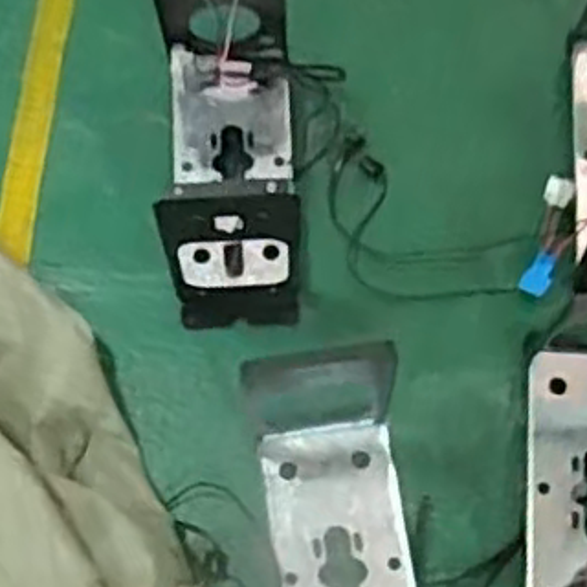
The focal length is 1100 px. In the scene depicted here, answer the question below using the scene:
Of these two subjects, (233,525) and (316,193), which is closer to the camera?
(233,525)

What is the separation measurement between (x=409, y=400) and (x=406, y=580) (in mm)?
202

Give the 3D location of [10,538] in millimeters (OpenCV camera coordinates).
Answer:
(-271, 235, 1032)

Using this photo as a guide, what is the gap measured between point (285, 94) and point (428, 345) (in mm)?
337

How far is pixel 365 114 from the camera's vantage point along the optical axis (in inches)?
53.94

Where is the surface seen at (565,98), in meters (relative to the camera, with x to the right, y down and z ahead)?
(0.317, -0.227, 1.310)

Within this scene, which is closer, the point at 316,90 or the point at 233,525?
the point at 233,525

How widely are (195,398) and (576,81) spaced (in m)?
0.575

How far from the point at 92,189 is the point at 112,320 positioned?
17.5 cm

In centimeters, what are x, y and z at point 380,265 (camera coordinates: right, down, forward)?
(10.2, -3.3, 130.0)

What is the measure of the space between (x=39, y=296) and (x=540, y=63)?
2.125 ft

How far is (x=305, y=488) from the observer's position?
115.9 centimetres

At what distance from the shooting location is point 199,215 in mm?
1051

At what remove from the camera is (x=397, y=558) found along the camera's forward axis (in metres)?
1.124

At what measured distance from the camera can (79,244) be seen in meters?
1.321

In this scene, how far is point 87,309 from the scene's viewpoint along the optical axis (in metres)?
1.271

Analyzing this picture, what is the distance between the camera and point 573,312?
118.9cm

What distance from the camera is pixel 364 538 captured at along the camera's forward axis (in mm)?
1135

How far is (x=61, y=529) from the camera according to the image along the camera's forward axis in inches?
39.44

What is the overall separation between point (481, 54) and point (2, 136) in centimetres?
60.5

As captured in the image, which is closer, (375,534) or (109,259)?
(375,534)
